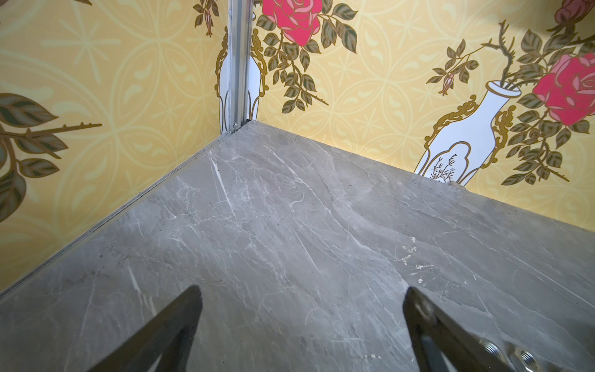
- left/right distance from the fingertips to the small nut @ x=523, y=360
- 0.223 m right
- Which one, up or down in the camera frame, makes the tool point straight at the small nut @ x=523, y=360?
- down
- Tell me the distance from the viewpoint to the small nut @ x=523, y=360.
- roughly 0.206 m
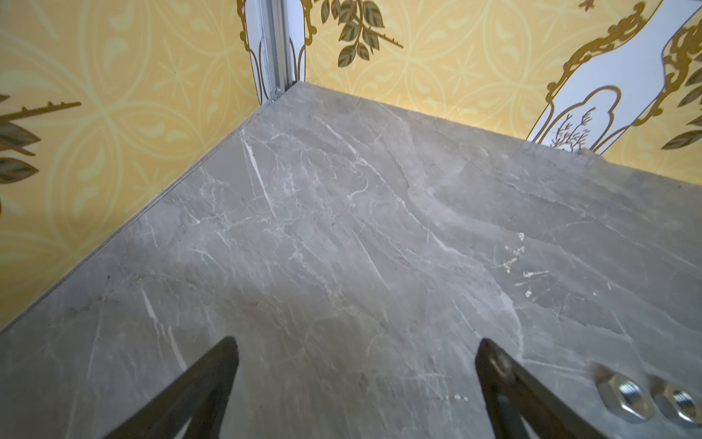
- left/right distance from the fingertips to the nut @ x=627, y=401
- 0.196 m right
- Which one, up or down in the camera frame, makes the tool point straight at the nut @ x=627, y=401?
- down
- Tell me the distance from the viewpoint to the nut @ x=627, y=401.
- roughly 0.174 m
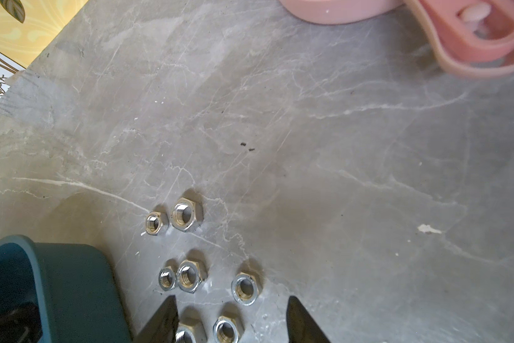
- Which one, up or down in the camera frame, makes the tool point straight at the silver metal hex nut @ x=229, y=329?
- down
- Tell me the distance from the viewpoint to the silver metal hex nut @ x=229, y=329.
- roughly 0.150 m
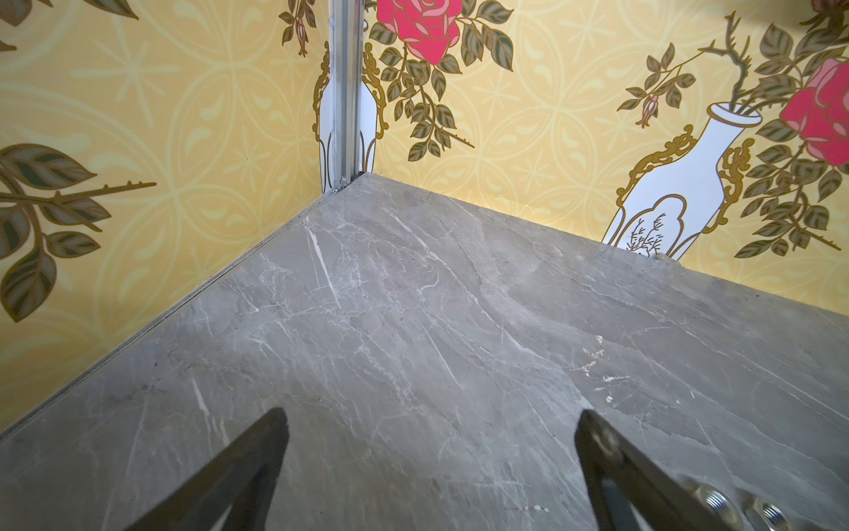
- Which one, up or down in the camera frame, makes the tool point straight at the small nut @ x=765, y=515?
- down
- Tell me the distance from the viewpoint to the small nut @ x=765, y=515.
- roughly 0.198 m
